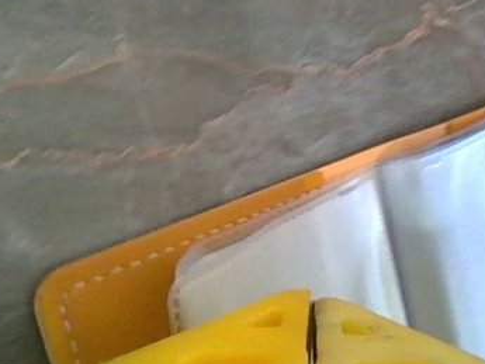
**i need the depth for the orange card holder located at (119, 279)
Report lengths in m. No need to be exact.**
0.09 m

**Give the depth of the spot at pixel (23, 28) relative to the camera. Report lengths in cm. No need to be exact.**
8 cm

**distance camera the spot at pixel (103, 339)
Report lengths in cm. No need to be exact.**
9 cm

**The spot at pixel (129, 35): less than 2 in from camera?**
no

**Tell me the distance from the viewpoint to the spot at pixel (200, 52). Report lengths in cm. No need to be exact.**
10 cm

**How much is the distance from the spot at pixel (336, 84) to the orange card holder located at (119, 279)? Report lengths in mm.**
62 mm

